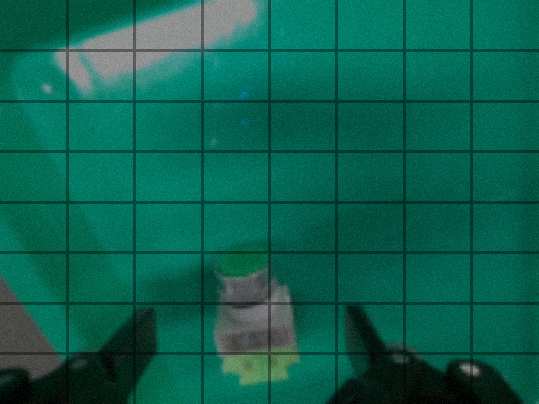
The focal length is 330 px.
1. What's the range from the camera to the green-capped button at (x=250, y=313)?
Approx. 5.5 in.
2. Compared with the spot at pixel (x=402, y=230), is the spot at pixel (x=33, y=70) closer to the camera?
Yes.
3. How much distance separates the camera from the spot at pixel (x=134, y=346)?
Approx. 5.1 in.
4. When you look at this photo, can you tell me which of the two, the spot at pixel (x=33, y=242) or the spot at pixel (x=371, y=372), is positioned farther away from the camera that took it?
The spot at pixel (x=33, y=242).
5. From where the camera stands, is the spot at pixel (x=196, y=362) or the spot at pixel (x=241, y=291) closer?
The spot at pixel (x=241, y=291).
